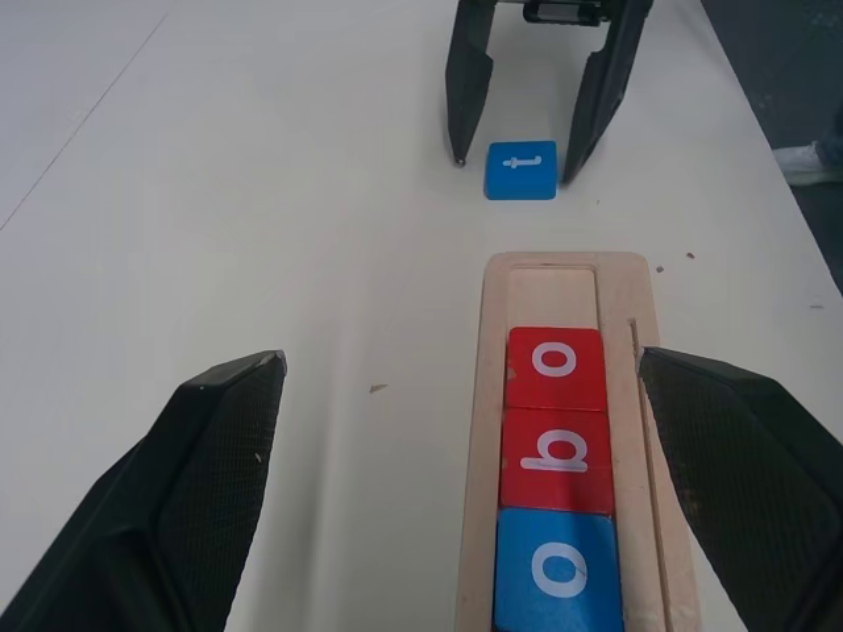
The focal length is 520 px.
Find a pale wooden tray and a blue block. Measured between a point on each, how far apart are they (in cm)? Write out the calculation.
Pale wooden tray: at (601, 290), depth ≈ 18.1 cm
Blue block: at (557, 582), depth ≈ 12.2 cm
Difference across the image ≈ 7.9 cm
Depth difference = 18.1 - 12.2 = 5.9 cm
Distance = √(difference across the image² + depth difference²) = √(7.9² + 5.9²) = 9.9 cm
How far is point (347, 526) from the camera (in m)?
0.151
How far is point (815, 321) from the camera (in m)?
0.165
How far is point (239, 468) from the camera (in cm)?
7.8
